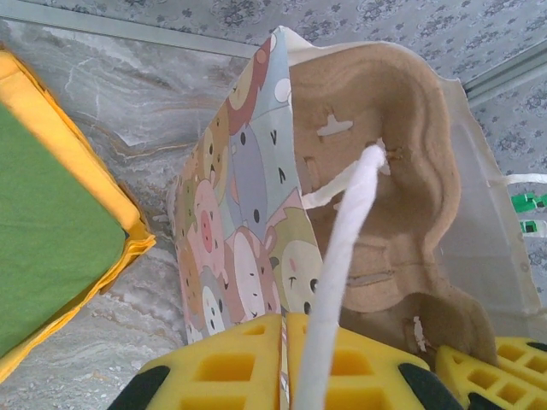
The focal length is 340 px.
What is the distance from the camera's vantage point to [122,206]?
0.288m

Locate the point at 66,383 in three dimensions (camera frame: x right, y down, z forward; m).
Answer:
(-0.184, 0.155, 0.289)

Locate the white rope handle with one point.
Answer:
(342, 256)

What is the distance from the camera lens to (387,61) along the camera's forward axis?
13.0 centimetres

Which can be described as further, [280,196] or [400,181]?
[400,181]

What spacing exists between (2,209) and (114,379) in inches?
6.97

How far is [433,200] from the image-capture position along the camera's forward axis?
150 mm

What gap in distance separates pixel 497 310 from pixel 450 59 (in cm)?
55.0

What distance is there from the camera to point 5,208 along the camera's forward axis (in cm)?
24.6

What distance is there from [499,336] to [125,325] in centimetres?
30.3

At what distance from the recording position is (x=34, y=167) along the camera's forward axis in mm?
261

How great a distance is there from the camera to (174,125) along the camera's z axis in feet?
1.244

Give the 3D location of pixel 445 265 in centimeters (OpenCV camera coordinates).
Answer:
(10.8, 3.8, 21.3)

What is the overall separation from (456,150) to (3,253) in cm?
31.1

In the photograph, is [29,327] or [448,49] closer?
[29,327]

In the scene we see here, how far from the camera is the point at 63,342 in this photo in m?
0.293

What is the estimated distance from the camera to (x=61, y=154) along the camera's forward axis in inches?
10.84

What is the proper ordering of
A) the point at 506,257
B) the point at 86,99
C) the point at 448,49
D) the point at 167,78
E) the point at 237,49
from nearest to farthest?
the point at 506,257 < the point at 86,99 < the point at 167,78 < the point at 237,49 < the point at 448,49
